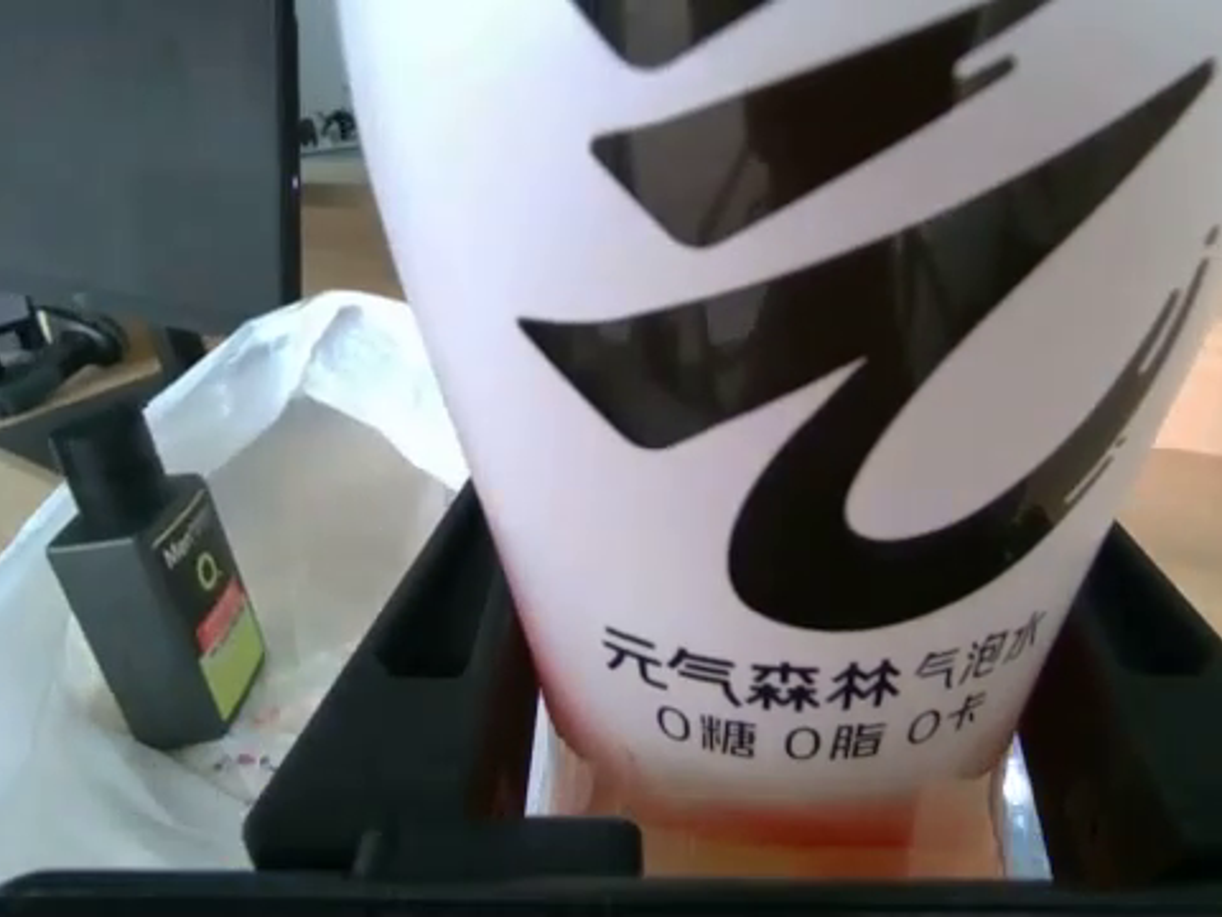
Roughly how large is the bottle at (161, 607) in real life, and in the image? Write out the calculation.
Physical size ≈ 13.7 cm
Opposite edges: (86, 418), (213, 737)
Apparent size = sqrt((213 - 86)^2 + (737 - 418)^2) = 343 px
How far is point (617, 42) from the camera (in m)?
0.044
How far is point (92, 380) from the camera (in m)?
0.755
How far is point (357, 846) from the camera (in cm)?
6.5
